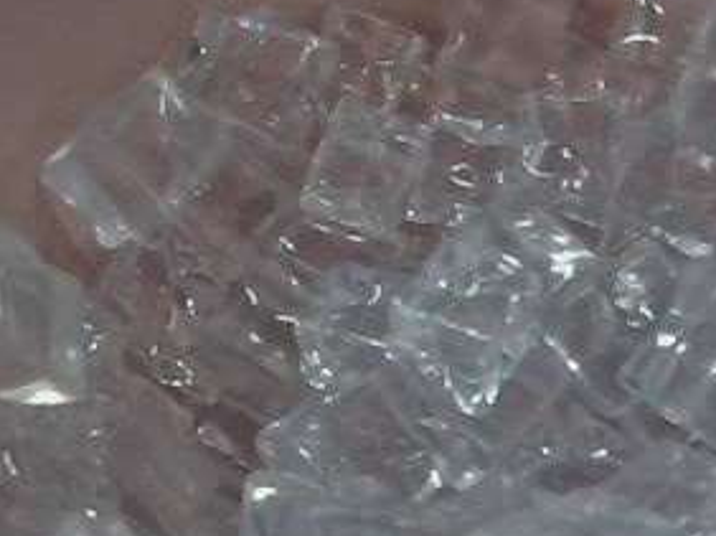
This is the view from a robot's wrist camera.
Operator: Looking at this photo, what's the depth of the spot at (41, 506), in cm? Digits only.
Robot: 17
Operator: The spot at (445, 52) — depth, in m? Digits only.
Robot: 0.24
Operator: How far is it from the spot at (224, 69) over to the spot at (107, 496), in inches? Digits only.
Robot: 4
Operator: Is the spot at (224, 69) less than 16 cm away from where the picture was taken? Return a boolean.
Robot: False
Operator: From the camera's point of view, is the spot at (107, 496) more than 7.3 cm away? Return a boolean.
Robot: True
